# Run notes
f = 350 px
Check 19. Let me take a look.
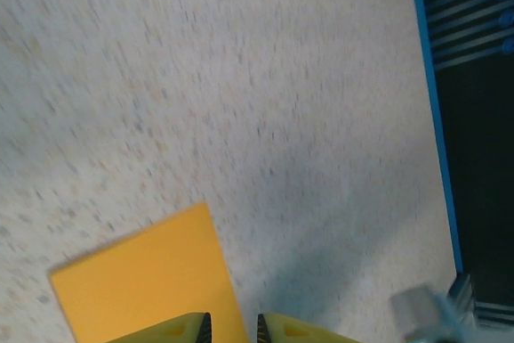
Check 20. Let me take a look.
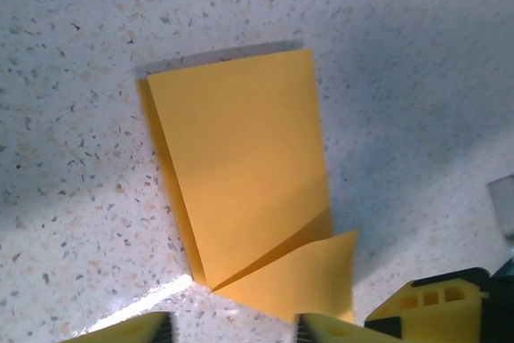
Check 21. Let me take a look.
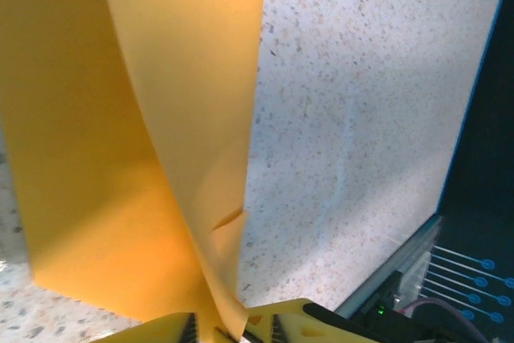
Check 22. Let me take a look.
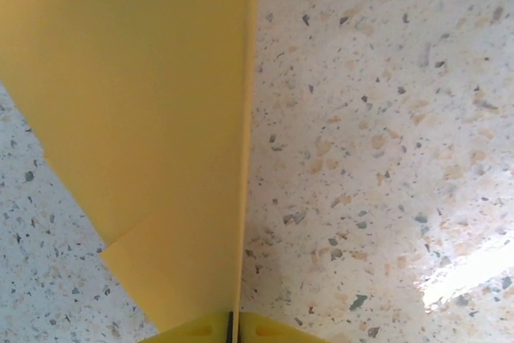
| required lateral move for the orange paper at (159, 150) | left |
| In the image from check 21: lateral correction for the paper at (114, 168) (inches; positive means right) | -1.6 |
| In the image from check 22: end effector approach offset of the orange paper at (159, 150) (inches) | 1.0 |
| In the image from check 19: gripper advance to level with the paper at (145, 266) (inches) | 3.4 |
